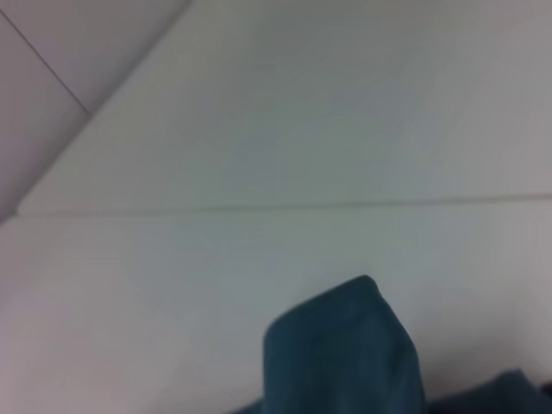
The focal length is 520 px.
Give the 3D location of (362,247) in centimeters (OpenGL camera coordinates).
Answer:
(5.7, -2.6, -36.3)

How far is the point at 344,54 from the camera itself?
57.3 cm

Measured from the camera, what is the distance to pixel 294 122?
1.726 ft

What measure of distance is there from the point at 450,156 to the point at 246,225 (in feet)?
0.572

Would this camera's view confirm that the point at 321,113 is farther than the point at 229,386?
Yes

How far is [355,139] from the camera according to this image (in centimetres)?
45.5

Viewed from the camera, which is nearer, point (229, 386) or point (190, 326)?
point (229, 386)

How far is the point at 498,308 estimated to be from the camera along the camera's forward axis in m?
0.284

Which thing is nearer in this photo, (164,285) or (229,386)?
(229,386)

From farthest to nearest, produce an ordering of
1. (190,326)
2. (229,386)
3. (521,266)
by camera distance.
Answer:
(190,326)
(229,386)
(521,266)

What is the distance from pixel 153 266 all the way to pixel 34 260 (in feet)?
0.703

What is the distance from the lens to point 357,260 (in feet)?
1.170

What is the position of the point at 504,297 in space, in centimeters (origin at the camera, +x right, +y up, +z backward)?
(12.2, -4.8, -28.6)

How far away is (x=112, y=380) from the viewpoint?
1.305 ft

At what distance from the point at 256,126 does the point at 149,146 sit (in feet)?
0.576

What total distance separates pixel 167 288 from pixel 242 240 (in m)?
0.076

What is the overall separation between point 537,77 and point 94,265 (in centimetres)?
43.2

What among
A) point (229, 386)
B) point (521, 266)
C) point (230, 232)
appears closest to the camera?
point (521, 266)

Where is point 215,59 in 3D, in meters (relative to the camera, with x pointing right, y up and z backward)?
(-0.095, 0.216, -0.759)

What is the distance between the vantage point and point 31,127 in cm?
81.2

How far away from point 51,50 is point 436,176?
68.8 cm

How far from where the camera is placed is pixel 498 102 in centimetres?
39.8

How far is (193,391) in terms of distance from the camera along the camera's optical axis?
349mm
